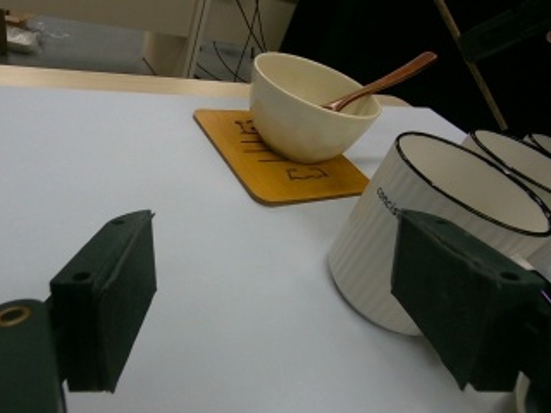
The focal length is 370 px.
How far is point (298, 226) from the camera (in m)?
0.278
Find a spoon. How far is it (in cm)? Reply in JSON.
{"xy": [426, 59], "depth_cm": 35.3}
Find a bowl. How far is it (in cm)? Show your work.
Pixel: (309, 133)
Edges: (252, 84), (358, 138)
Apparent span = sqrt((358 - 252)^2 + (138 - 84)^2) = 119 px
Actual span: about 10.0 cm
Depth = focal length * actual span / apparent span = 370 * 10.0 / 119 = 31.1 cm
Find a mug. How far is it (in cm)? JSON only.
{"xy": [503, 210], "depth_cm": 21.8}
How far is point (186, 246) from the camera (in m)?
0.228
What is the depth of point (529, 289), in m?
0.063
